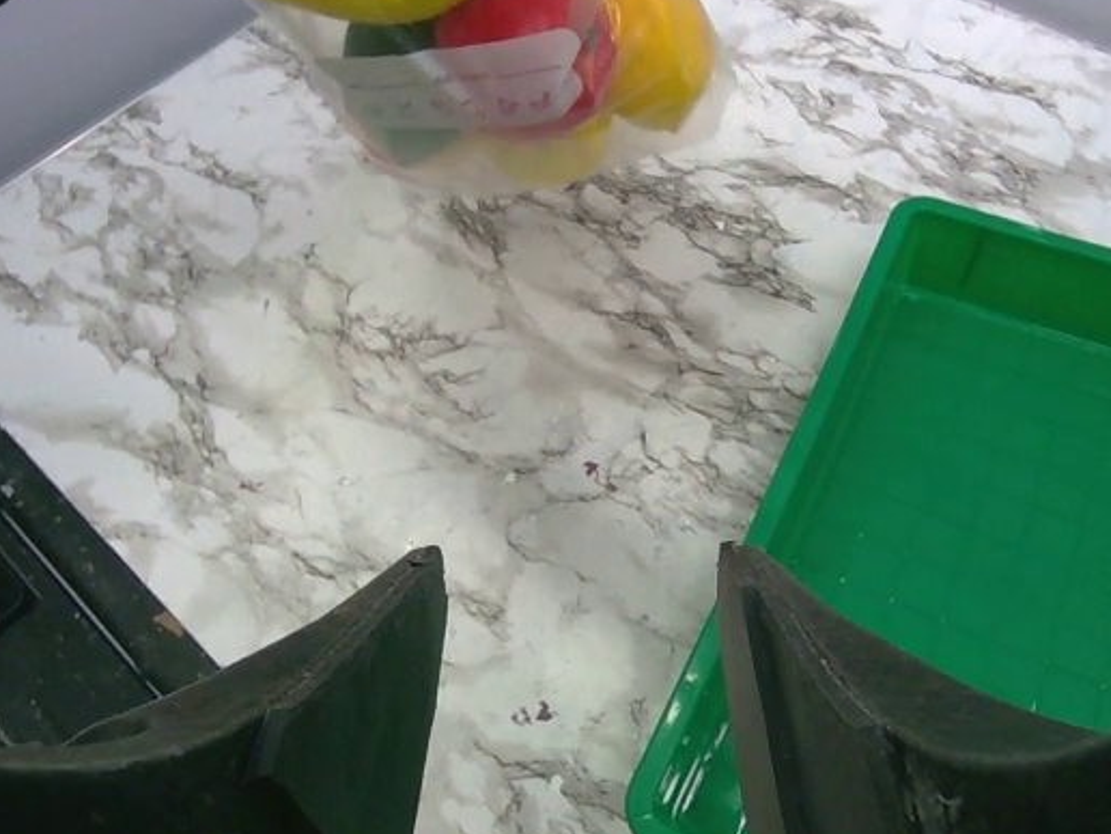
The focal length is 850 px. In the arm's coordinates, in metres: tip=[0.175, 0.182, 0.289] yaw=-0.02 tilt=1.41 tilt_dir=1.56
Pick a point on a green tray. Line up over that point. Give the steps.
Green tray: pixel (1038, 477)
Going straight down, the gripper lands at: (645, 785)
Offset right in the picture: about 0.212 m
Offset up in the picture: about 0.159 m
Picture right, in the arm's axes = (cos(yaw), sin(yaw)) = (cos(-0.02), sin(-0.02)) = (1.000, -0.020)
Picture up, in the arm's axes = (-sin(yaw), cos(yaw)) = (0.020, 1.000)
Move = offset right * picture right + offset up * picture up = 0.212 * (1.000, -0.020) + 0.159 * (0.020, 1.000) = (0.215, 0.155) m
Target = tip + move = (0.175, 0.182) + (0.215, 0.155) = (0.390, 0.337) m
Length of the move = sqrt(0.215^2 + 0.155^2) = 0.265 m
Lined up already (within 0.02 m)? 0.265 >= 0.02, so no
